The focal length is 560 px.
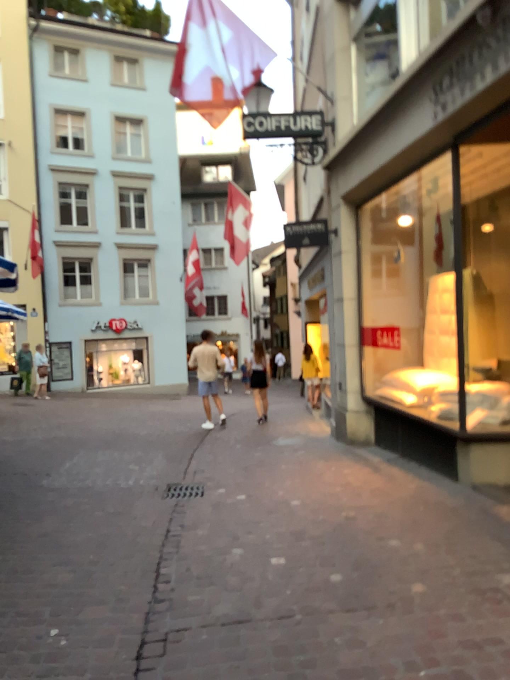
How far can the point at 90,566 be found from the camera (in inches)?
134

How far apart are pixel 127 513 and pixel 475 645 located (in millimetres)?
2763

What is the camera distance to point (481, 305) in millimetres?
4613

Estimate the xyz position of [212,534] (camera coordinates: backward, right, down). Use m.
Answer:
(-3.85, -0.28, 1.39)

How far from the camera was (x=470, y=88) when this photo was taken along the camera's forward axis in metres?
3.84

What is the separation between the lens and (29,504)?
14.8 ft

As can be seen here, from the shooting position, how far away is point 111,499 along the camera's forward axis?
4.65 meters

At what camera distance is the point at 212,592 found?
299cm

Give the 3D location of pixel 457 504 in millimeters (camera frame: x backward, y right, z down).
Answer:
(-4062, 1476, 1252)

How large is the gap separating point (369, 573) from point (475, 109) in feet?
10.3

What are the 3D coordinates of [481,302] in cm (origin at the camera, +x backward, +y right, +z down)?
(-461, 187, -25)

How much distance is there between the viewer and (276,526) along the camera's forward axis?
3912 mm

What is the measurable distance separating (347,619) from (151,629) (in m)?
0.93

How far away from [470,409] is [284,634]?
2.75 metres

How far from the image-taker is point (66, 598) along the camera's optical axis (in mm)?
2992

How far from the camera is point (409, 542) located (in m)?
3.47
